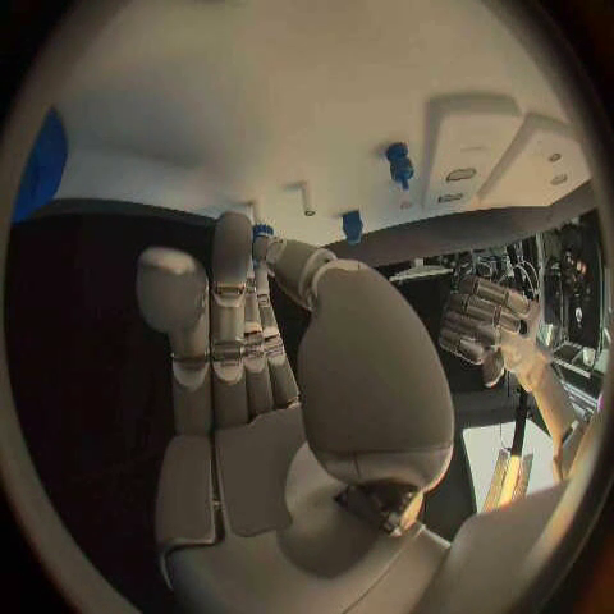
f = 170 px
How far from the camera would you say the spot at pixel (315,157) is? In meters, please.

0.084 m

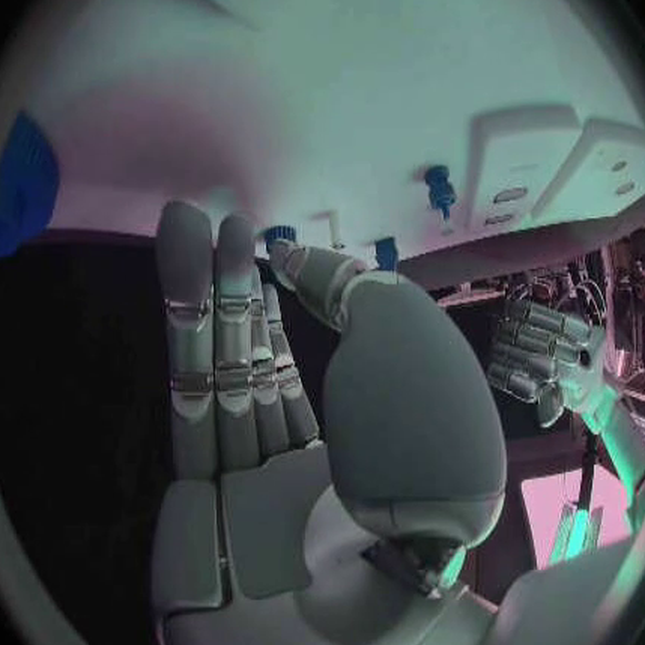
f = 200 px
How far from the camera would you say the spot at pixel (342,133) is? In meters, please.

0.062 m

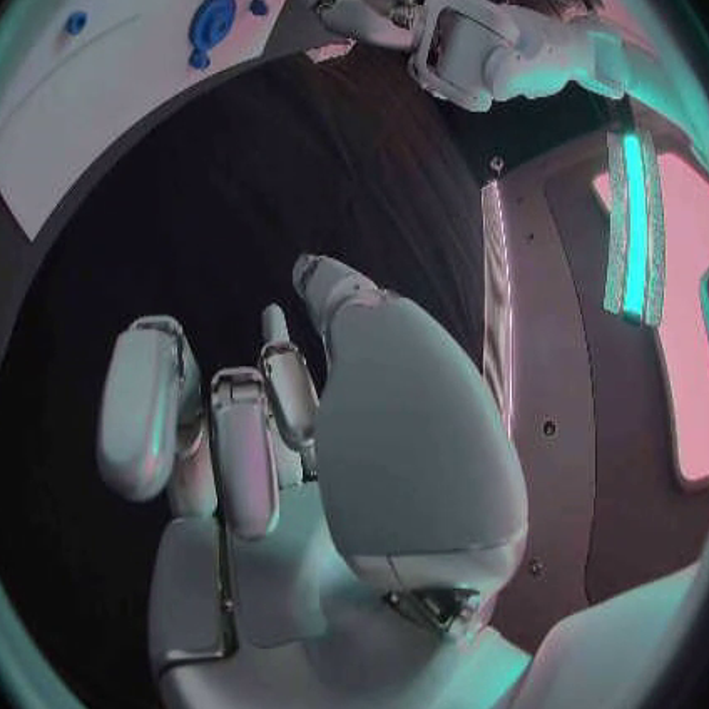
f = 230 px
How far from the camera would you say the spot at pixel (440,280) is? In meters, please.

1.045 m

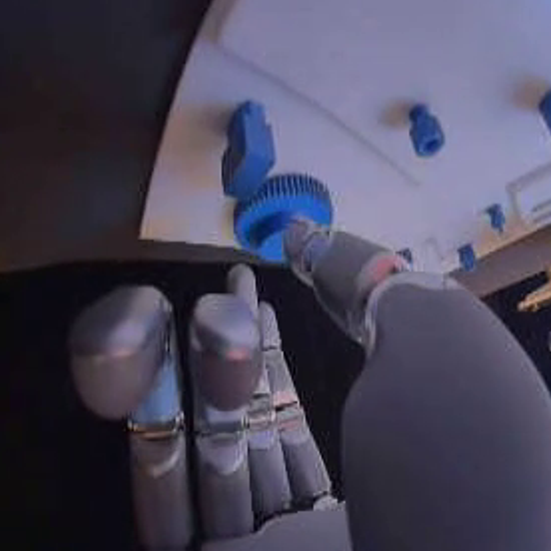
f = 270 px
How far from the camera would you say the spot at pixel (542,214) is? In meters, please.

0.183 m

